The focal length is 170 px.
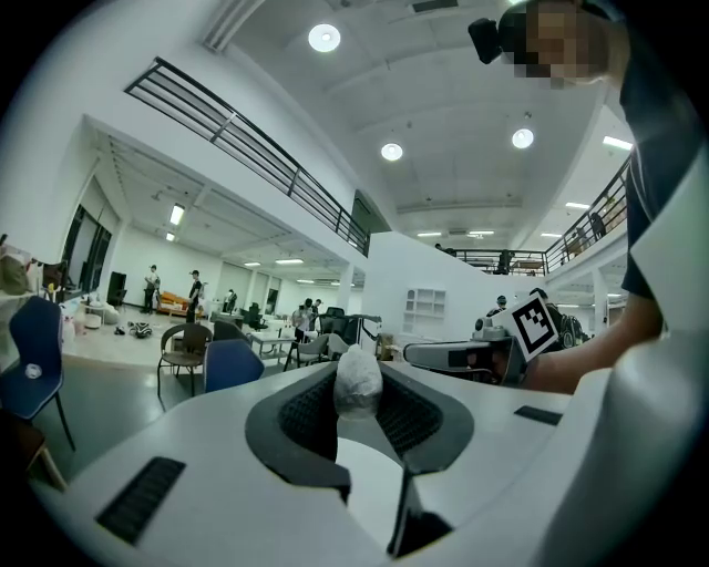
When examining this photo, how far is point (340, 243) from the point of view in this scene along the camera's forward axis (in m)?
4.428

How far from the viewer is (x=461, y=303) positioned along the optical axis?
400.9 centimetres

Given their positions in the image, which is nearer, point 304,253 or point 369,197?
point 304,253

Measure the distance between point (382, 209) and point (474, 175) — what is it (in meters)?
4.156

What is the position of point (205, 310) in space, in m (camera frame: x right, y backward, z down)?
(-6.548, -5.818, 1.338)

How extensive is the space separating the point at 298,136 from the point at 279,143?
0.725m

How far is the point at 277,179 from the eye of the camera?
2820 mm

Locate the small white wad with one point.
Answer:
(359, 381)

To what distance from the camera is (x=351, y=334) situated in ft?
12.220

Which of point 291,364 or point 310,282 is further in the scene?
point 310,282

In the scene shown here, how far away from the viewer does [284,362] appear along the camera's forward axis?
3.085 metres

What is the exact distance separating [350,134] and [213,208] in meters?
4.546

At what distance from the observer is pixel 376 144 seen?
4.950 m

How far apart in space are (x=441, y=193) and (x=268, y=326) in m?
9.382

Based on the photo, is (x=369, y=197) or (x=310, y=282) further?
(x=310, y=282)

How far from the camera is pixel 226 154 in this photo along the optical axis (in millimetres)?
1757

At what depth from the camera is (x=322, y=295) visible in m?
8.232

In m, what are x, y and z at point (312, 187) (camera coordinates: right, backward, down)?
(-1.041, -3.742, -2.276)
